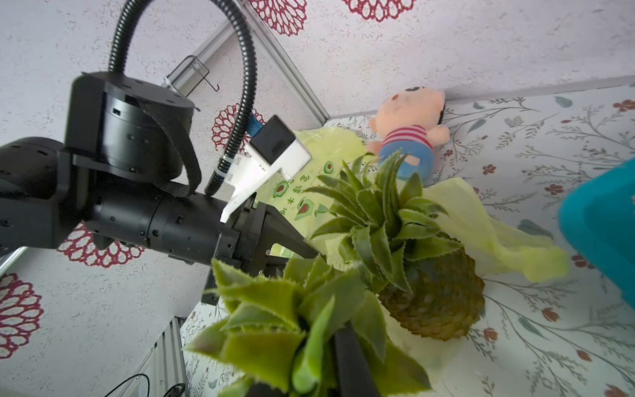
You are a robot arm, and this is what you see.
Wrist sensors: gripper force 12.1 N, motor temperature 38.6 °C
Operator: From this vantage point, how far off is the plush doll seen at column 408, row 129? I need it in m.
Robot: About 0.377 m.
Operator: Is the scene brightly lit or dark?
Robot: Brightly lit
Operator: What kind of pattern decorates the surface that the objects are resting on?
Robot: The surface is white with a pattern of leafy branches and small reddish flowers.
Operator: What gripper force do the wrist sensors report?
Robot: 12.1 N
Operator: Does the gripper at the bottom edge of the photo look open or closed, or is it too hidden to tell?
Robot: It is too hidden behind green leaves to tell.
